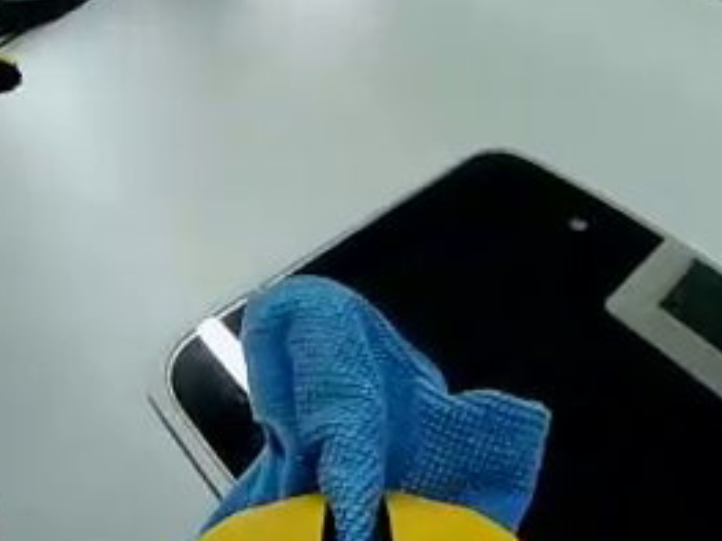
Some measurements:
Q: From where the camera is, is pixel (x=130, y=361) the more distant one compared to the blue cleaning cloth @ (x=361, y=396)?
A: Yep
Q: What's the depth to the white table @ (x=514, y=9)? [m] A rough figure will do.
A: 0.35 meters
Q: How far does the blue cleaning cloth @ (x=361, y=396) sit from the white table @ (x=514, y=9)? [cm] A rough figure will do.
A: 32 centimeters
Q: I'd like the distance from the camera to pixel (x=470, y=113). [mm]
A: 254 millimeters
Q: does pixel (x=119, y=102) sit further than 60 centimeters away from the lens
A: Nope
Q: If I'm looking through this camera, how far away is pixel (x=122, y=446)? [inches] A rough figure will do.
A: 6 inches
